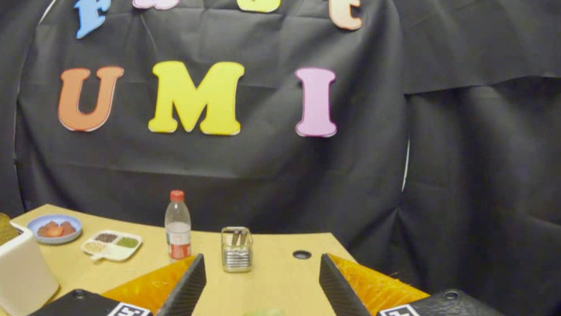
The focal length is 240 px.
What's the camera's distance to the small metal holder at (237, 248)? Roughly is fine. 0.53 m.
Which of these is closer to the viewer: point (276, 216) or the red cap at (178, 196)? The red cap at (178, 196).
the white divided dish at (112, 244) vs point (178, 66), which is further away Point (178, 66).
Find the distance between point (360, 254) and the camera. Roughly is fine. 1.00 m.
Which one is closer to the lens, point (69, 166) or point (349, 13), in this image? Point (69, 166).
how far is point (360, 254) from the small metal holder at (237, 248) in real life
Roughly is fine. 0.73 m.
